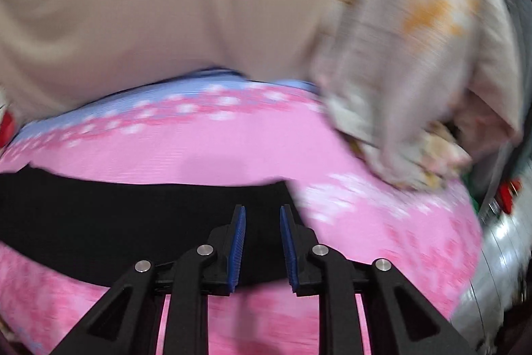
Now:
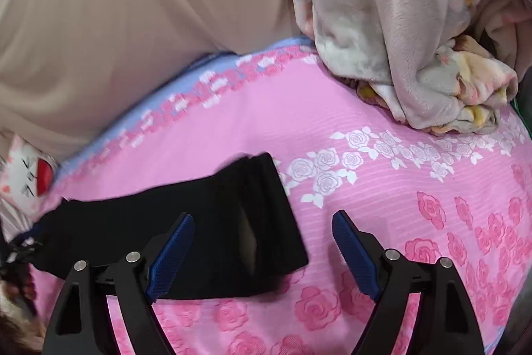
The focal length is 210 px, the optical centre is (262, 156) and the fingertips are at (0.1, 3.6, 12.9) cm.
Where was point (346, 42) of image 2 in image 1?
[355, 107]
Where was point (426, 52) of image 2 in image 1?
[411, 134]
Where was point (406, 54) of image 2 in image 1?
[398, 133]
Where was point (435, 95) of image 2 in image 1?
[405, 161]
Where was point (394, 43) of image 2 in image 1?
[392, 123]
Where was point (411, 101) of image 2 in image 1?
[389, 163]
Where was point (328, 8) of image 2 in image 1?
[352, 77]
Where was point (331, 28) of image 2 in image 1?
[347, 93]
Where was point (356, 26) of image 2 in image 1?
[366, 98]
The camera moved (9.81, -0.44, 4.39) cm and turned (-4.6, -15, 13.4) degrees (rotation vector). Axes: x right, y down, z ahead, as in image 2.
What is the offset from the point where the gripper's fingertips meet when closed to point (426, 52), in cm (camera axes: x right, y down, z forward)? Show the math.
Match in image 1: (411, 134)
Lens distortion: too large to triangulate
Depth by eye: about 14.8 cm
Right of the camera: about 17.1 cm
Down from the camera: about -10.8 cm
Offset = (right, down, depth) - fingertips = (17.1, -10.8, 14.8) - (0.1, 3.6, 12.9) = (17.0, -14.4, 1.9) cm
Would the fingertips close on that exact spot? no
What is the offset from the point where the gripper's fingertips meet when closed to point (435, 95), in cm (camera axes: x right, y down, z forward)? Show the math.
Match in image 1: (405, 161)
Lens distortion: too large to triangulate
Depth by eye: about 16.7 cm
Right of the camera: about 19.3 cm
Down from the camera: about -6.8 cm
Offset = (right, down, depth) - fingertips = (19.3, -6.8, 16.7) - (0.1, 3.6, 12.9) = (19.2, -10.4, 3.8) cm
Would the fingertips close on that exact spot? no
